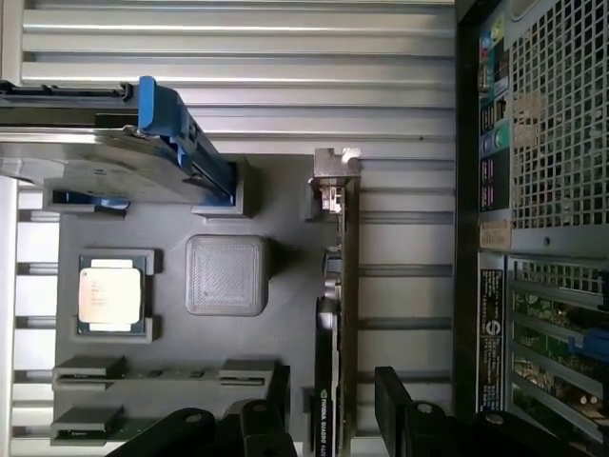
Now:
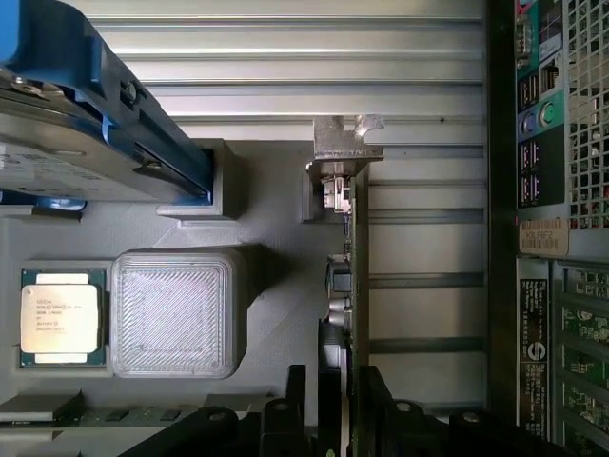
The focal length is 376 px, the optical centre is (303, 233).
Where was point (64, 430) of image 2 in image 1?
[115, 382]
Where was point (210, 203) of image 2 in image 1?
[233, 204]
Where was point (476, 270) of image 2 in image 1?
[446, 262]
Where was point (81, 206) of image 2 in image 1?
[125, 205]
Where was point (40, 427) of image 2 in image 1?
[96, 379]
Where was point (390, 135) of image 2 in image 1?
[379, 150]
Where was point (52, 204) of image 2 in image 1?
[102, 203]
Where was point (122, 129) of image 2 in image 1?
[189, 156]
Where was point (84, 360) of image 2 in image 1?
[128, 329]
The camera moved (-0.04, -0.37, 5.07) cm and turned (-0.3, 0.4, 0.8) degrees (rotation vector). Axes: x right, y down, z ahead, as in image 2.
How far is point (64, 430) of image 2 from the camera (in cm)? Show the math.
Match in image 1: (115, 382)
Lens distortion: small
Without the rotation = (115, 382) rotated by (0.3, -0.4, -0.8) degrees = (114, 383)
Shift in x = 114 - 64 = 50 px
Pixels from centre = 114 - 303 = -189 px
Depth = (focal length * move right - pixels from centre * move ahead) / shift = (376 * (-0.04) - (-189) * 5.07) / 50 = (-15.04 - (-958.23)) / 50 = 943.19 / 50 = 18.9 cm
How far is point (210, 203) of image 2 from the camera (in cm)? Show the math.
Match in image 1: (233, 204)
Lens distortion: small
Without the rotation = (233, 204) rotated by (0.3, -0.4, -0.8) degrees = (230, 203)
Shift in x = 230 - 210 = 20 px
Pixels from centre = 230 - 303 = -73 px
Depth = (focal length * move right - pixels from centre * move ahead) / shift = (376 * (-0.04) - (-73) * 5.07) / 20 = (-15.04 - (-370.11)) / 20 = 355.07 / 20 = 17.8 cm
